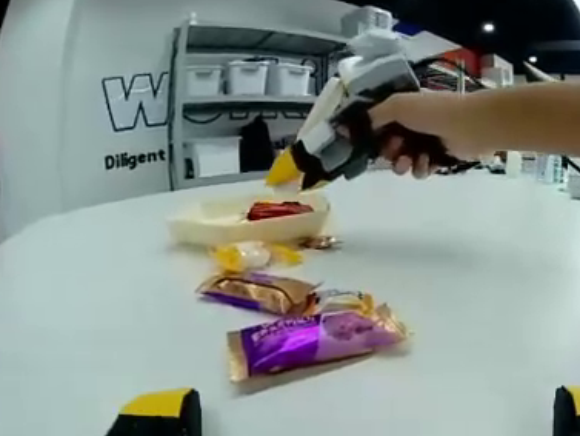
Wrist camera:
Is the distance from the camera to the white table seen at (462, 342) greater than the distance to the surface at (166, 282)? Reply YES or NO.
=> NO
From where the camera stands, is the red strip seen at (276, 208) or the surface at (277, 71) closer?
=> It's the red strip seen at (276, 208).
Determine the distance from the white table seen at (462, 342) to the red strip seen at (276, 208).
=> About 0.26 meters.
What's the depth of the surface at (193, 57) in this frame?
=> I'd estimate 2.37 meters.
camera distance: the surface at (197, 13) less than the surface at (526, 193)? Reply YES or NO.
=> NO
Give the 3D distance separating the surface at (343, 19) and the surface at (277, 71).
=> Around 1.22 meters.
Find the real distance, not the image one, between the surface at (360, 17) and the surface at (526, 193).
=> The distance is about 2.57 meters.
